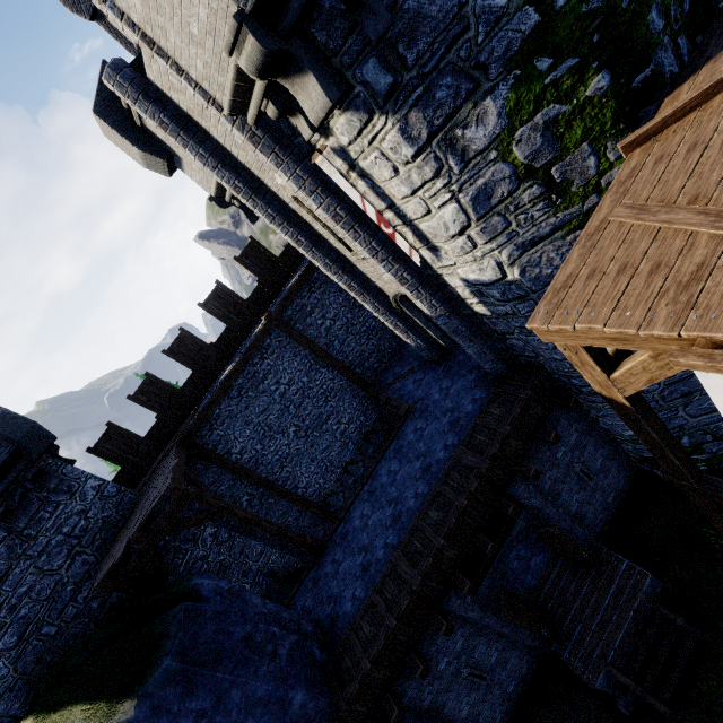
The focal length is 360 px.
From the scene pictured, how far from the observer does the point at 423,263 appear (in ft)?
25.8

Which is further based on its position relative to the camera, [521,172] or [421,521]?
[421,521]

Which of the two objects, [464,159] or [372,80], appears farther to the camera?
[464,159]

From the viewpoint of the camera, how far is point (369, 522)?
408 inches

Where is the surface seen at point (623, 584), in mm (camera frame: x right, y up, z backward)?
(6771, -5776, -9359)

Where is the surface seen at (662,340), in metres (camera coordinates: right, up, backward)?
(2.67, 0.19, -3.21)

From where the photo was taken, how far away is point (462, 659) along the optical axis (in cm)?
907

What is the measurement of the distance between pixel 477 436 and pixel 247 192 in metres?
8.47

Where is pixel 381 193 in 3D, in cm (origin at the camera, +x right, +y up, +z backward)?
(36, 304, -656)

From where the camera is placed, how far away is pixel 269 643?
327 inches

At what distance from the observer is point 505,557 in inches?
358

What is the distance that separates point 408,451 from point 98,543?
8927 mm

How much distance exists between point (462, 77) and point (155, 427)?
518 inches

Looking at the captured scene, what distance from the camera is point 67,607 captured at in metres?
9.12

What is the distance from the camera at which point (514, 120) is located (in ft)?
16.7

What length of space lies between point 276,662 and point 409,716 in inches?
134

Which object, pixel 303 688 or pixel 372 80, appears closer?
pixel 372 80

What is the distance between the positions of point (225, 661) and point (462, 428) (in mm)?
7578

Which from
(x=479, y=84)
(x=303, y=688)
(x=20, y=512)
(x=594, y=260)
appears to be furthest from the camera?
(x=20, y=512)

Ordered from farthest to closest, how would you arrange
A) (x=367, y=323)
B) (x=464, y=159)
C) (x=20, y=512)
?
(x=367, y=323)
(x=20, y=512)
(x=464, y=159)

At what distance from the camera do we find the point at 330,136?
5.98 m

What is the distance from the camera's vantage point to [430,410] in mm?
11164

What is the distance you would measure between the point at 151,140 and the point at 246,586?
44.2ft
